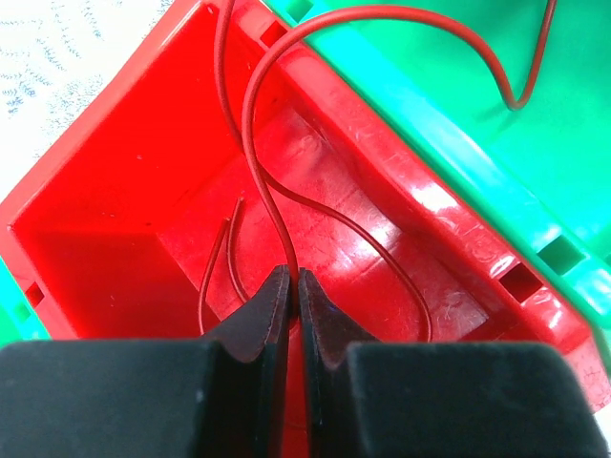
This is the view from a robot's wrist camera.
How far is the point at (245, 72) from where the picture was taken (cm)? Tell me briefly.
Answer:
13.4 cm.
From the camera, how far is the point at (537, 47) (cm)? Tell me briefly.
Answer:
Approximately 15.1 cm.
How far is it from the point at (163, 76) over to the point at (596, 331) (cm)? Answer in a sentence.
Answer:
I get 13.8 cm.
